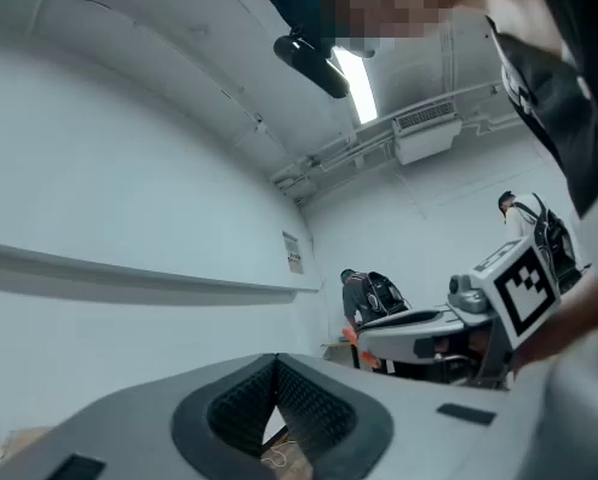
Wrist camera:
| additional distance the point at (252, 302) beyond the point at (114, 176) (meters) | 0.8 |
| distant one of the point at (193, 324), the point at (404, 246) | point at (404, 246) |
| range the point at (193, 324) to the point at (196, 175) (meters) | 1.1 |
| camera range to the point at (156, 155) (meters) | 1.0 |
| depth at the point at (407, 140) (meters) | 2.2 |
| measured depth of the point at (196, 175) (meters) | 1.3 |
